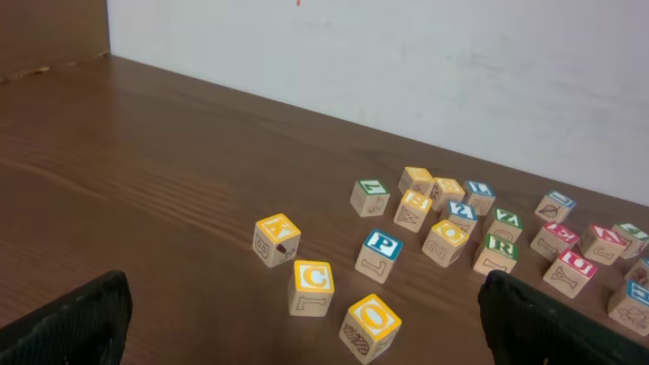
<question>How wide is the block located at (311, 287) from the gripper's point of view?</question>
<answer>Best guess: 3.3 cm.</answer>
